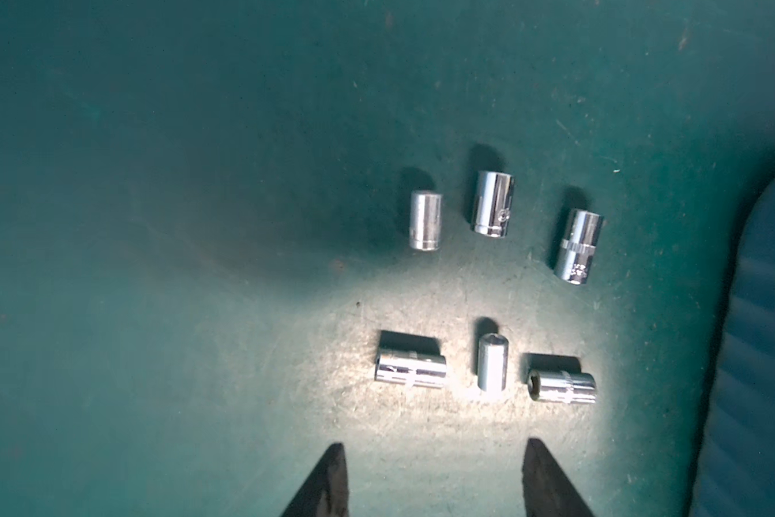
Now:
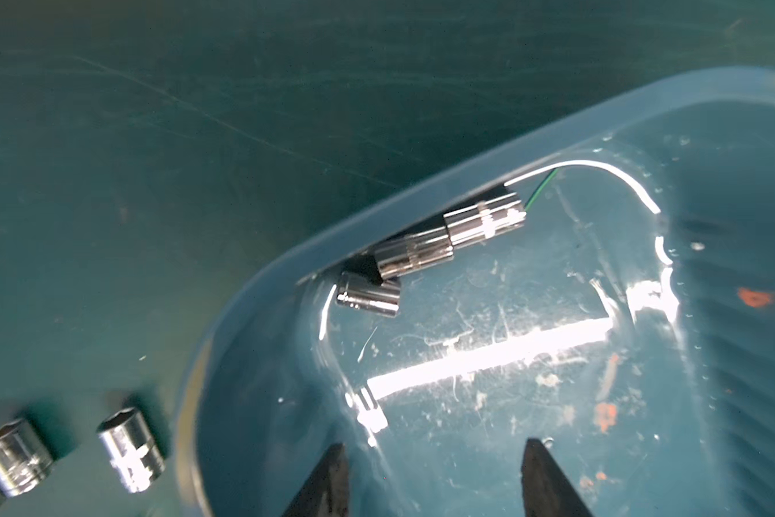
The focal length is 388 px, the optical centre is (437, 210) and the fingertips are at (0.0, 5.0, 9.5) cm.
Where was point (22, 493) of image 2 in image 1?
[487, 236]
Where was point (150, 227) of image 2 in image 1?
[690, 65]
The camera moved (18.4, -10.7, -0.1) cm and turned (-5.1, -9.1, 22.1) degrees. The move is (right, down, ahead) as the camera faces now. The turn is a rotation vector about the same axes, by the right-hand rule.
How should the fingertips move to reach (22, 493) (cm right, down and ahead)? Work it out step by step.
Match in image 1: (487, 236)
Lens distortion: small
Without the rotation = (487, 236) rotated by (5.1, 9.1, -22.1) degrees = (550, 169)
Parallax in x = 550 - 22 = 528 px
Pixels from centre = 550 - 437 = 113 px
Depth = (focal length · move right - pixels from centre · move ahead) / parallax = (388 · 18.4 - 113 · (-0.1)) / 528 = (7139.2 - (-11.3)) / 528 = 7150.5 / 528 = 13.5 cm
Right of the camera ≈ -14.6 cm
Down from the camera ≈ 9.2 cm
Offset = (right, down, depth) - fingertips = (-14.6, 9.2, 13.5) - (0.0, 5.0, 9.5) = (-14.6, 4.2, 4.0) cm
Would closing now pinch that exact spot? no
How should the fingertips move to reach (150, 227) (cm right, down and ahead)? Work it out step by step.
Match in image 1: (690, 65)
Lens distortion: small
Without the rotation = (690, 65) rotated by (5.1, 9.1, -22.1) degrees = (706, -109)
Parallax in x = 706 - 150 = 556 px
Pixels from centre = 706 - 437 = 269 px
Depth = (focal length · move right - pixels from centre · move ahead) / parallax = (388 · 18.4 - 269 · (-0.1)) / 556 = (7139.2 - (-26.9)) / 556 = 7166.1 / 556 = 12.9 cm
Right of the camera = (x - centre x) · depth / focal length = (150 - 437) · 12.9 / 388 = -9.5 cm
Down from the camera = (y - centre y) · depth / focal length = (227 - 210) · 12.9 / 388 = 0.6 cm
Offset = (right, down, depth) - fingertips = (-9.5, 0.6, 12.9) - (0.0, 5.0, 9.5) = (-9.5, -4.4, 3.4) cm
Would closing now pinch that exact spot? no
